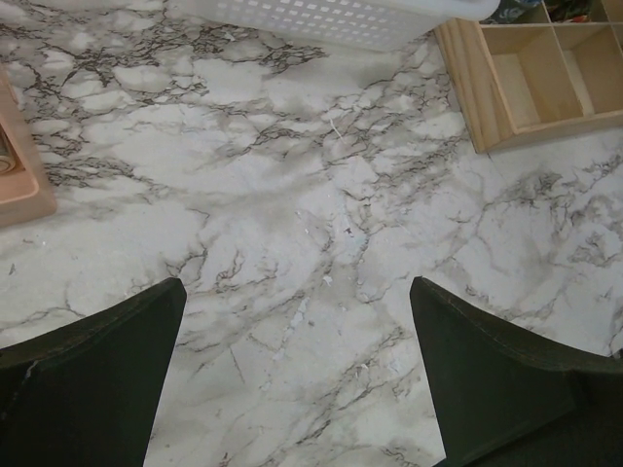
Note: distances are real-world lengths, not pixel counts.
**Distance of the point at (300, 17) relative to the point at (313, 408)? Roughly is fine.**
306 mm.

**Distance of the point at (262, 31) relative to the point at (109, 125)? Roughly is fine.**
157 mm.

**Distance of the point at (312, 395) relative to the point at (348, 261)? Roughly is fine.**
111 mm.

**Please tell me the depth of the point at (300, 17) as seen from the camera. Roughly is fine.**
300 mm.

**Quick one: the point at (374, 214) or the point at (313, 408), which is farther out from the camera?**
The point at (374, 214).

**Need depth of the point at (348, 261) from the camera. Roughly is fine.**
325 mm.

